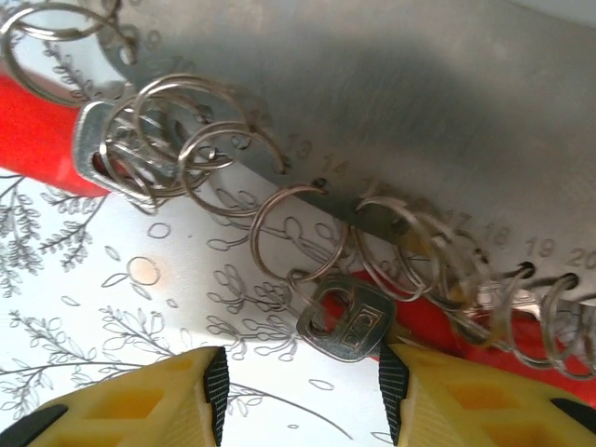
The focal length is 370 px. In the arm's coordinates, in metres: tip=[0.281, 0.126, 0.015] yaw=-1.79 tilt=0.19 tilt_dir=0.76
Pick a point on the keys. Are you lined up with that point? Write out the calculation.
Keys: at (340, 321)
Spot straight below the gripper: (308, 347)
Gap right in the image ~ 0.009 m
Gap up in the image ~ 0.009 m
Image right, in the arm's axes = (cos(yaw), sin(yaw)) = (cos(-1.79), sin(-1.79)) = (-0.217, -0.976)
Image up, in the arm's axes = (-sin(yaw), cos(yaw)) = (0.976, -0.217)
Move = gap right * image right + gap up * image up = 0.009 * (-0.217, -0.976) + 0.009 * (0.976, -0.217) = (0.007, -0.011) m
Target = tip + move = (0.281, 0.126) + (0.007, -0.011) = (0.288, 0.115) m
Length of the move = sqrt(0.007**2 + (-0.011)**2) = 0.013 m
Lined up (within 0.02 m)? 0.013 < 0.02, so yes
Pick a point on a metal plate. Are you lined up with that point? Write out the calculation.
Metal plate: at (419, 112)
Spot straight below the gripper: (308, 347)
Gap right in the image ~ 0.023 m
Gap up in the image ~ 0.061 m
Image right, in the arm's axes = (cos(yaw), sin(yaw)) = (cos(-1.79), sin(-1.79)) = (-0.217, -0.976)
Image up, in the arm's axes = (-sin(yaw), cos(yaw)) = (0.976, -0.217)
Move = gap right * image right + gap up * image up = 0.023 * (-0.217, -0.976) + 0.061 * (0.976, -0.217) = (0.055, -0.036) m
Target = tip + move = (0.281, 0.126) + (0.055, -0.036) = (0.336, 0.090) m
Length of the move = sqrt(0.055**2 + (-0.036)**2) = 0.066 m
Lined up (within 0.02 m)? 0.066 >= 0.02, so no
